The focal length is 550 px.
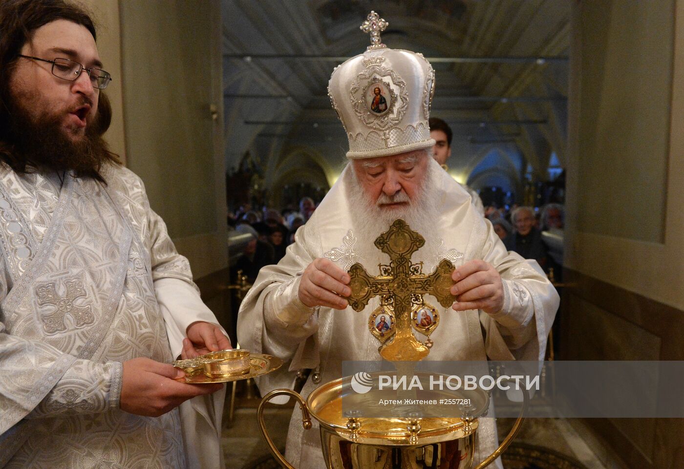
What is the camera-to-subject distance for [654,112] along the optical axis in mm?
3205

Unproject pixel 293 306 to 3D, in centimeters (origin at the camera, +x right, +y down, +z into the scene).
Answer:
(-14, 20, 155)

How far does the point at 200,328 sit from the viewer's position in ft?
5.26

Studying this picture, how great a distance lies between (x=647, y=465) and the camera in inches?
127

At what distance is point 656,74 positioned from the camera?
3.16 meters

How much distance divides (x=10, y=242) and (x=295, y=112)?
3.47m

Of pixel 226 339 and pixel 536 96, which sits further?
pixel 536 96

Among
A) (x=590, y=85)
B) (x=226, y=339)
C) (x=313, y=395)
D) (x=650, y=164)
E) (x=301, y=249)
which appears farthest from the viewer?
(x=590, y=85)

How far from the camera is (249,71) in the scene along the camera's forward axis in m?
4.69

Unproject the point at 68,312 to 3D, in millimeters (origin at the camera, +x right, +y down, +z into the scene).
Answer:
(-676, 193, 1363)

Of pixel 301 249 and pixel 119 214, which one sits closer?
pixel 119 214

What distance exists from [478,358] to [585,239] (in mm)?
3126

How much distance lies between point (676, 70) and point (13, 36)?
2.97 meters

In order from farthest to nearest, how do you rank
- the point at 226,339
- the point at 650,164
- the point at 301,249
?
the point at 650,164 → the point at 301,249 → the point at 226,339

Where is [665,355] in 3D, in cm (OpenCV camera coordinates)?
(179, 67, 306)

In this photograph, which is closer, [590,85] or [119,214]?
[119,214]

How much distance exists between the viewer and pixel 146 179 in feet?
10.4

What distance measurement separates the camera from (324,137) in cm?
456

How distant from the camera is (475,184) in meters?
4.70

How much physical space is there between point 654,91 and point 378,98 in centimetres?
224

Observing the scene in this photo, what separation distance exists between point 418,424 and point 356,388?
0.76 ft

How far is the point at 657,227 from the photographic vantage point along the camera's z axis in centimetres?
315

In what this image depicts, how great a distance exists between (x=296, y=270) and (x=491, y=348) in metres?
0.68
